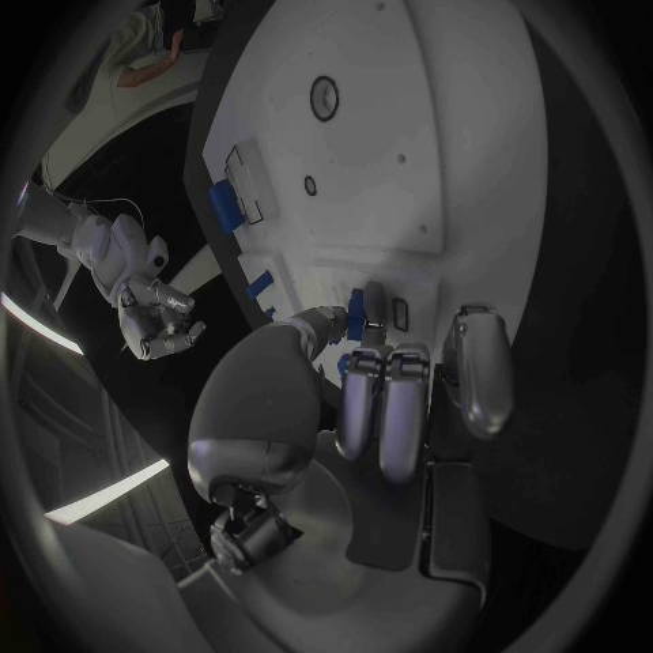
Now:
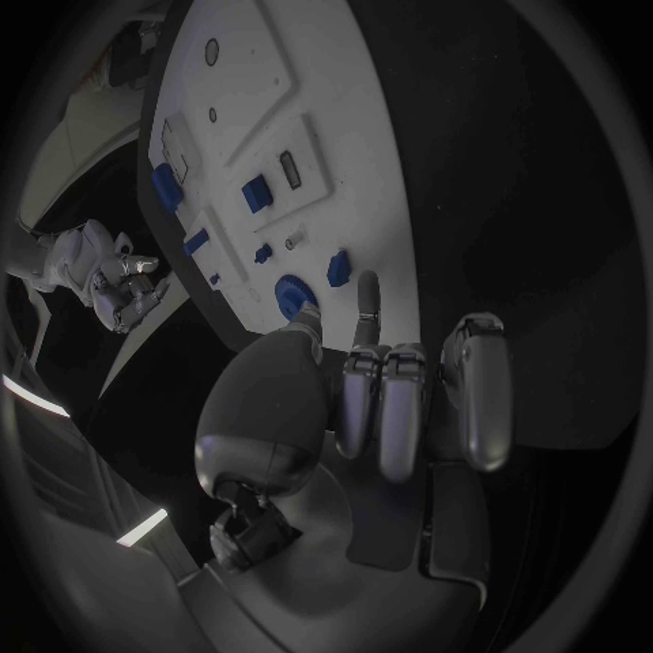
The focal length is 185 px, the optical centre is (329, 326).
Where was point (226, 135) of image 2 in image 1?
[326, 223]
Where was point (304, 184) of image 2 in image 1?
[410, 334]
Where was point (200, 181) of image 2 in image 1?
[272, 227]
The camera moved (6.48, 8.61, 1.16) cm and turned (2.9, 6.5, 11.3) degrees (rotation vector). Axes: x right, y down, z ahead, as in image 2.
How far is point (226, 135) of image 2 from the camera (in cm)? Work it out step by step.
Match in image 1: (326, 223)
Lens distortion: too large to triangulate
Estimated depth ≈ 11.9 cm
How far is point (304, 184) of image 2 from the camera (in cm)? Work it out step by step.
Match in image 1: (410, 334)
Lens distortion: too large to triangulate
Estimated depth ≈ 12.3 cm
